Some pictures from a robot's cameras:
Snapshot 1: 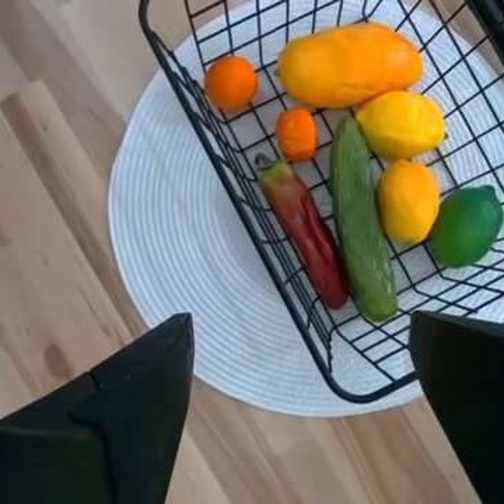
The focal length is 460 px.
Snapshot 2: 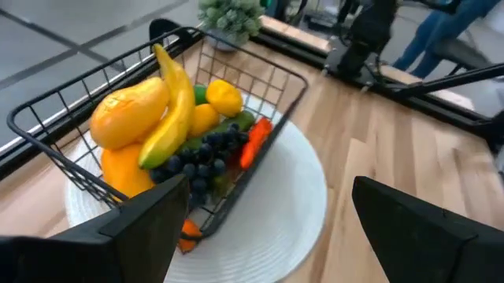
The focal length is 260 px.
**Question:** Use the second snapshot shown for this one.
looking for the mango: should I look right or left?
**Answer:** left

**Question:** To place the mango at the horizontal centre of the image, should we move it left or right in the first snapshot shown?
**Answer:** left

